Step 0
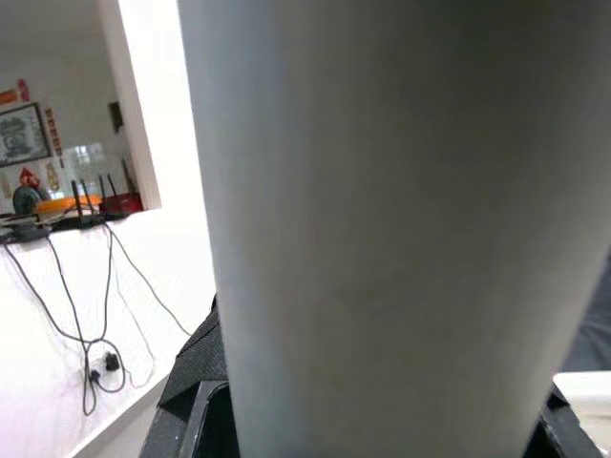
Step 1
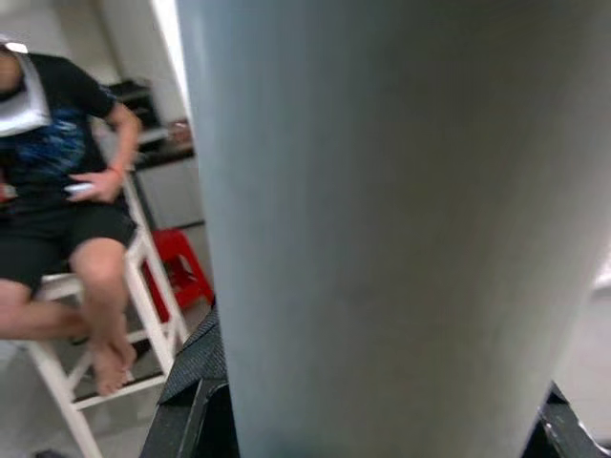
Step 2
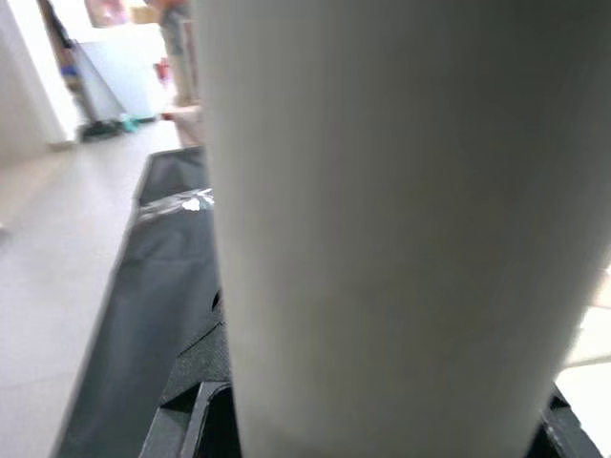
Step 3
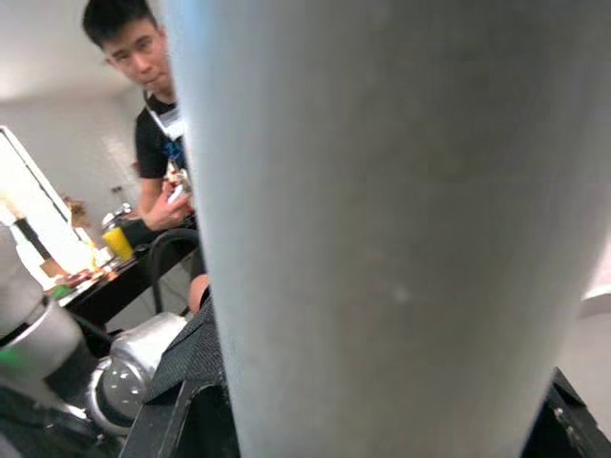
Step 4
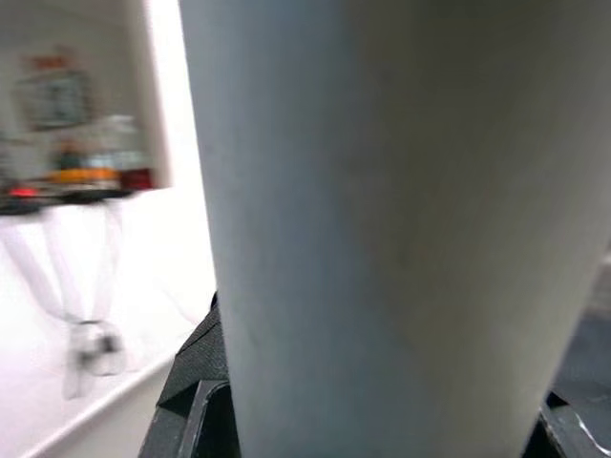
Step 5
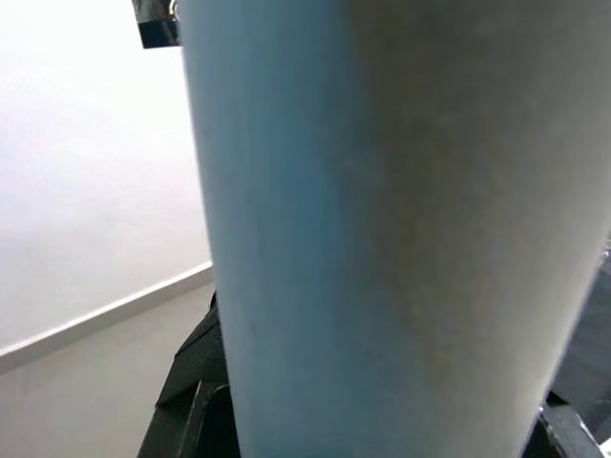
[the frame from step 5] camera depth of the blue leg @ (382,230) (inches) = 1.9
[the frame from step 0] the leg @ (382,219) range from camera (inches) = 1.9
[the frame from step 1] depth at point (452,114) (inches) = 1.7
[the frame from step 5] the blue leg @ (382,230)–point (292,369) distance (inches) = 1.0
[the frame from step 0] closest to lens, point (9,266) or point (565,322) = point (565,322)
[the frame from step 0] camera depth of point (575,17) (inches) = 1.7
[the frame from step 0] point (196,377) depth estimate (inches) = 2.8
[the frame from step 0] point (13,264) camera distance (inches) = 44.3
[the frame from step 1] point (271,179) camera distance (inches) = 1.9
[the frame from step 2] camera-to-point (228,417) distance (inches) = 2.5
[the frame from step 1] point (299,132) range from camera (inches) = 1.8
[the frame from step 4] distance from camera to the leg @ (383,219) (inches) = 1.9
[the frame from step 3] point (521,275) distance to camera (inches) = 2.0
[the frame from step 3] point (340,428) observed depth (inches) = 2.4
